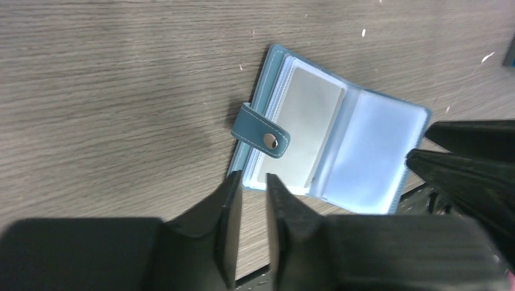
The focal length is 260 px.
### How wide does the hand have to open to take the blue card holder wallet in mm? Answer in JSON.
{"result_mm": 100}

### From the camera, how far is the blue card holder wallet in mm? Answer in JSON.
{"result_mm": 215}

